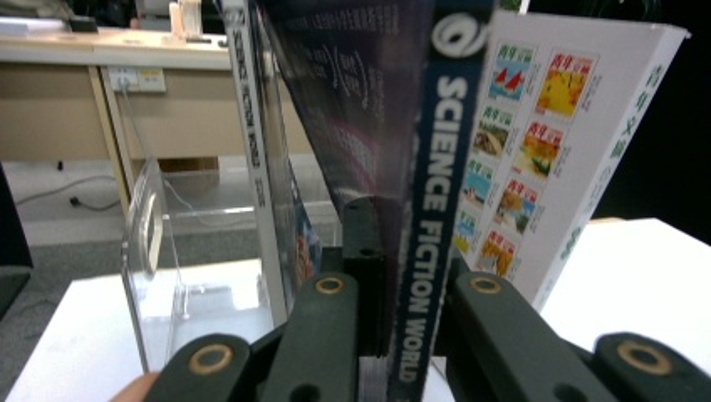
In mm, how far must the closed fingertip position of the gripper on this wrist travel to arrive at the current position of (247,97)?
63

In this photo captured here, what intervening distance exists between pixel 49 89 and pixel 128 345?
1.323 m

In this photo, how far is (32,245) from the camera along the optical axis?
1.405 metres

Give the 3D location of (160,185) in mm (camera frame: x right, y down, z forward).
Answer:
(-151, -13, 283)

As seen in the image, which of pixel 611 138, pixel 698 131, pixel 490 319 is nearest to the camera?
pixel 490 319

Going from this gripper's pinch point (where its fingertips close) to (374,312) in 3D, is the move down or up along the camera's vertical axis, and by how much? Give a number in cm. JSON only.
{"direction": "down", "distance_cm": 1.8}

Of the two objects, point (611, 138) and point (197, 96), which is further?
point (197, 96)

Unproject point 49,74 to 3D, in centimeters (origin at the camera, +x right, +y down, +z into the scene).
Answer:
(-99.5, -41.6, 117.9)

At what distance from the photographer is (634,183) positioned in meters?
1.218

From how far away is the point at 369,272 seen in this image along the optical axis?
0.078 meters

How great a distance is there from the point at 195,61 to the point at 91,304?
1163 millimetres

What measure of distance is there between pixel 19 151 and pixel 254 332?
4.882ft

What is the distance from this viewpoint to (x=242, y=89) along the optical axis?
4.51 inches

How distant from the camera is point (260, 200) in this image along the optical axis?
141 mm

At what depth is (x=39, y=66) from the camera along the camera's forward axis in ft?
3.804

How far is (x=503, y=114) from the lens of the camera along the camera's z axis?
0.713 feet

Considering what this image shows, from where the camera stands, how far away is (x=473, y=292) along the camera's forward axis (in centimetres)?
7.0

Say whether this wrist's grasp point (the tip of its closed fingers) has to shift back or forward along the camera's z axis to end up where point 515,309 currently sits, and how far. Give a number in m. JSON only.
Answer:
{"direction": "back", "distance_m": 0.047}

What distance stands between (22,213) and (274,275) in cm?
201.9

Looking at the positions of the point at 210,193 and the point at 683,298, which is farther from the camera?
the point at 683,298

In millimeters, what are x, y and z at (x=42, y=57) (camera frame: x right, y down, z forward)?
(-985, -456, 1143)

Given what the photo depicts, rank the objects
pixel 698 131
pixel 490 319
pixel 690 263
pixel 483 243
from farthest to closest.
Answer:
pixel 698 131, pixel 690 263, pixel 483 243, pixel 490 319

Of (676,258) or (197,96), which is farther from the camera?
(197,96)

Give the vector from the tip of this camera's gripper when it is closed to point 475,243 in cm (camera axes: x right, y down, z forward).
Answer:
(7.4, 2.3, 13.7)

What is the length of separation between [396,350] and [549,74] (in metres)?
0.183

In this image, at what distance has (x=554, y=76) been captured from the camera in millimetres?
189

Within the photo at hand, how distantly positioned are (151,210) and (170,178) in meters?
0.057
